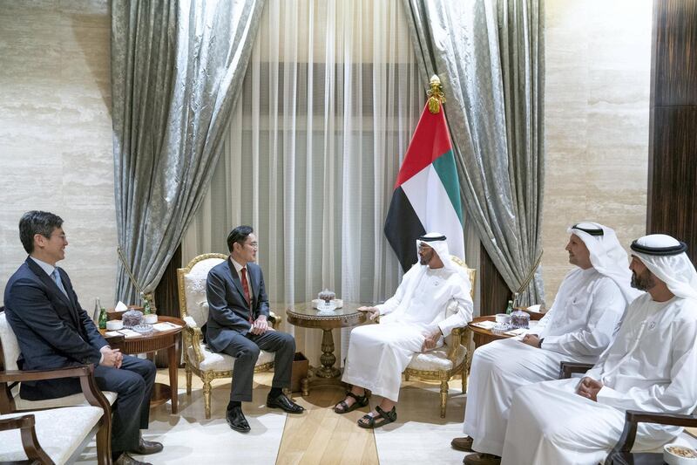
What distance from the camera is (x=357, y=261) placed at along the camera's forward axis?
17.7ft

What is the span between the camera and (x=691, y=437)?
2691mm

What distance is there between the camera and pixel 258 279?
4.63 meters

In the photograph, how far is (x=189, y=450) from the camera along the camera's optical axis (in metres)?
3.71

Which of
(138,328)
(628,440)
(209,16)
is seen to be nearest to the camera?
(628,440)

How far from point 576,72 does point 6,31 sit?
5.14m

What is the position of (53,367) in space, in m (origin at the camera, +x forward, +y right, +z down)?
(3.12, -1.58, 0.72)

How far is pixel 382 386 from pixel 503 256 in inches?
72.6

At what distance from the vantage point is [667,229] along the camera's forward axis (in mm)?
4398

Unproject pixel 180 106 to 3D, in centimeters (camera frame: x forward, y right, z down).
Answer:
(518, -149, -112)

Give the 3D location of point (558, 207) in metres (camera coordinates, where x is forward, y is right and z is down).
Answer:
(5.45, 1.96, -0.24)

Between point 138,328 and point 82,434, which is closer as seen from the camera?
point 82,434

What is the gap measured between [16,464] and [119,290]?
3.07 meters

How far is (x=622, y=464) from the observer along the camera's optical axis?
7.75 ft

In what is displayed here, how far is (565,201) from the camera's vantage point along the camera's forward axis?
5457 millimetres

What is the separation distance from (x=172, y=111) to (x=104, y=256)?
4.87 feet

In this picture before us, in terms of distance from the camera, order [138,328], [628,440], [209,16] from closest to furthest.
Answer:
1. [628,440]
2. [138,328]
3. [209,16]

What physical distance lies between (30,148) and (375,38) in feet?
10.8

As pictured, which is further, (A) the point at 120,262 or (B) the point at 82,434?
(A) the point at 120,262

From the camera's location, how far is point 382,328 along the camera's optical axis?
4406mm

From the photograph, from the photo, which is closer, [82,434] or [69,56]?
[82,434]

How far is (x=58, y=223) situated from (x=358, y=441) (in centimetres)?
230

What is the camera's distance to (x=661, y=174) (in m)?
4.44
